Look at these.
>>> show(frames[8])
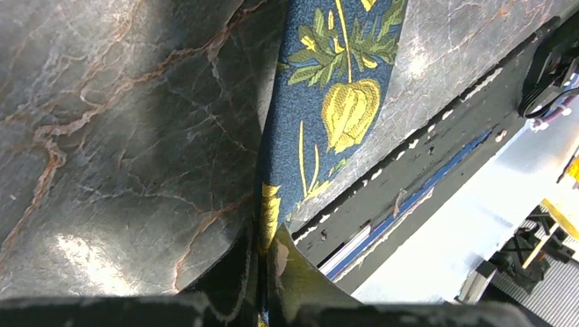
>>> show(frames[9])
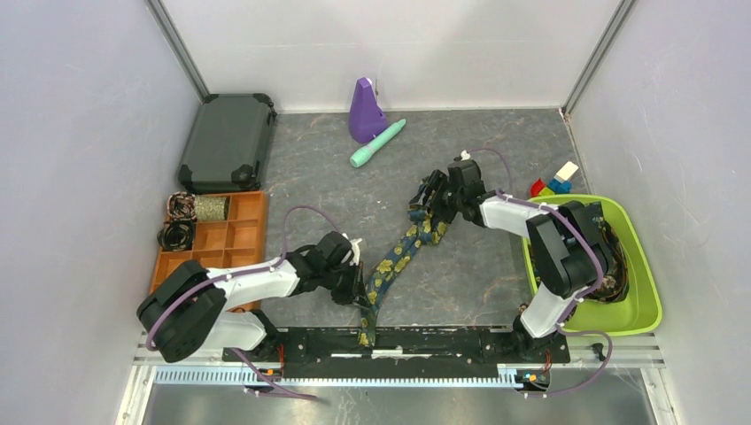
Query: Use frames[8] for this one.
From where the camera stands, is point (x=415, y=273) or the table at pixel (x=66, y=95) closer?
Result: The table at pixel (x=66, y=95) is nearer.
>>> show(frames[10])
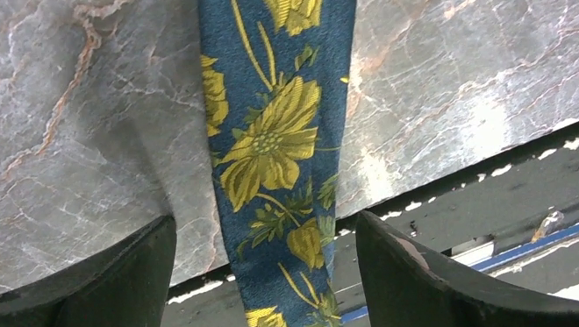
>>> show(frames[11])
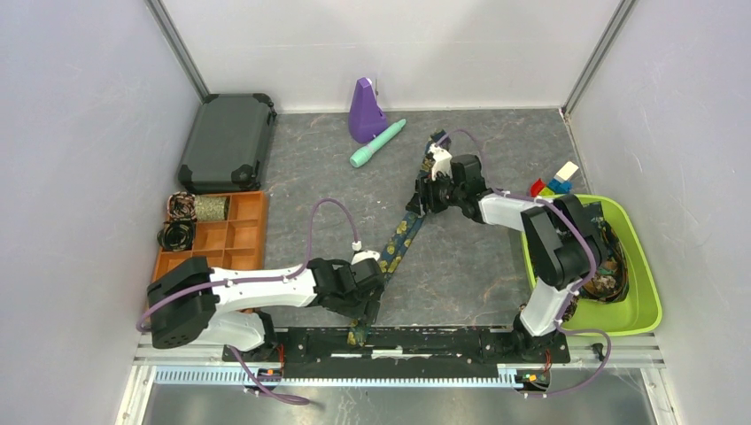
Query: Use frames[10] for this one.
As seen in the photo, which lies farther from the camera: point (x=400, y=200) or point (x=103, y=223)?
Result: Farther: point (x=400, y=200)
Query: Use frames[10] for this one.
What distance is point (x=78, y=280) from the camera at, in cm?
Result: I'd estimate 8.1 cm.
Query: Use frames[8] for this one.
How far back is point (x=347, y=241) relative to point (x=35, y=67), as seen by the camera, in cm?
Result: My estimate is 16.6 cm.
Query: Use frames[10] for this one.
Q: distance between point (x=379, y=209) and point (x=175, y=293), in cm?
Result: Just about 10.0 cm.
